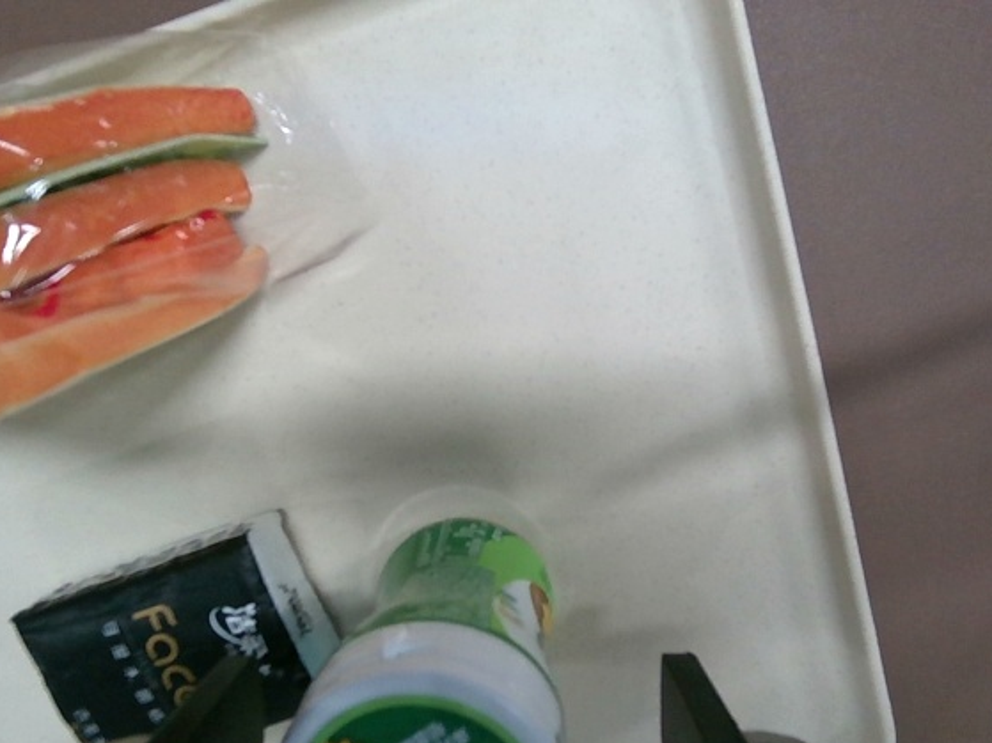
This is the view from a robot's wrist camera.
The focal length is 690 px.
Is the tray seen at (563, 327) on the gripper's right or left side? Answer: Right.
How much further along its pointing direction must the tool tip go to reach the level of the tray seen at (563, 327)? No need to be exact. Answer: Approx. 4 cm.
